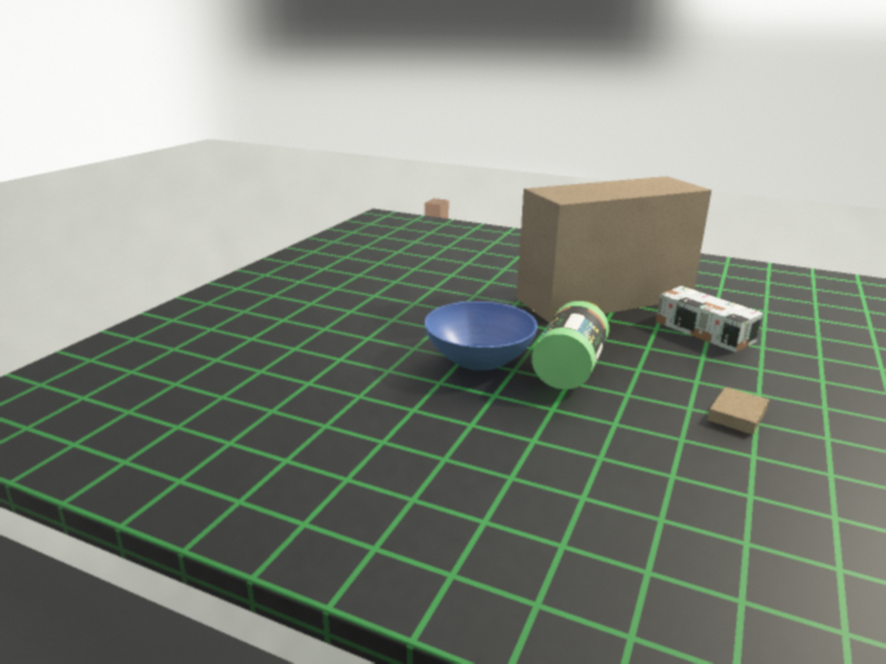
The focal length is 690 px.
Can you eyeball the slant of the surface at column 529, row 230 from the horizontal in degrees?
90
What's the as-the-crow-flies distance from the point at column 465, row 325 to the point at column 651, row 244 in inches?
10.4
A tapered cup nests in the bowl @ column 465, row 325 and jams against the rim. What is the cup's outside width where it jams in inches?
4.6
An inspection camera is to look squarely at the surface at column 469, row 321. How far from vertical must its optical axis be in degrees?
54
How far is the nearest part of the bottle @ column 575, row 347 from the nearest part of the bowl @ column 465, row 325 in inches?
0.3
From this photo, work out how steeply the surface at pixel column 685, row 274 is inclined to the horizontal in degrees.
90
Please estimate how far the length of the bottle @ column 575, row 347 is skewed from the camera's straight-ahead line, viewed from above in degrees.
22
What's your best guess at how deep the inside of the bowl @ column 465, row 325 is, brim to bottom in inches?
1.6
